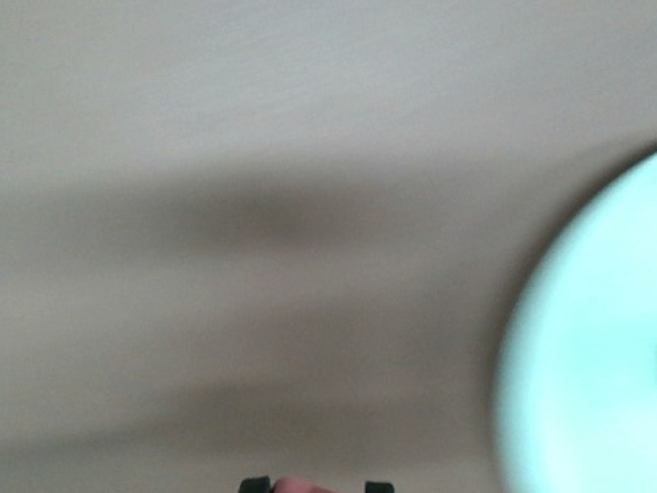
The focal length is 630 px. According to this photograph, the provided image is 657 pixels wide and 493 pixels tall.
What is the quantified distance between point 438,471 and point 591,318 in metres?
0.087

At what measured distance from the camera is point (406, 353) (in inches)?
9.47

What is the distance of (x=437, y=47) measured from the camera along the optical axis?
0.225 m

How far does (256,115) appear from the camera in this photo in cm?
22.6

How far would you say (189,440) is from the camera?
243mm

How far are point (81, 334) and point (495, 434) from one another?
16.7 cm

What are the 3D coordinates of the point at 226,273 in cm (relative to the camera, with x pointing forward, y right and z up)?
(23.4, -3.8, -1.0)

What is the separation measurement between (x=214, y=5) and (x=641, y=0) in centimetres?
15.2

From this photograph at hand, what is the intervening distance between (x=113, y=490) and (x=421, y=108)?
19.0 centimetres

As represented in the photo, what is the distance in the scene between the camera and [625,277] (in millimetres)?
233

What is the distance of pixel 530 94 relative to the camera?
0.228 m

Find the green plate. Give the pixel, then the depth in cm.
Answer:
[615, 435], 24.2 cm

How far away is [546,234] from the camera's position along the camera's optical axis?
235 millimetres

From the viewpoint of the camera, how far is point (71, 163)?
0.226 meters

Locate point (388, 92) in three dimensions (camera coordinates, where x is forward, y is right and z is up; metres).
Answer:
(0.227, 0.022, 0.055)

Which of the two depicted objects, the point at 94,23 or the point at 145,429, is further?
the point at 145,429
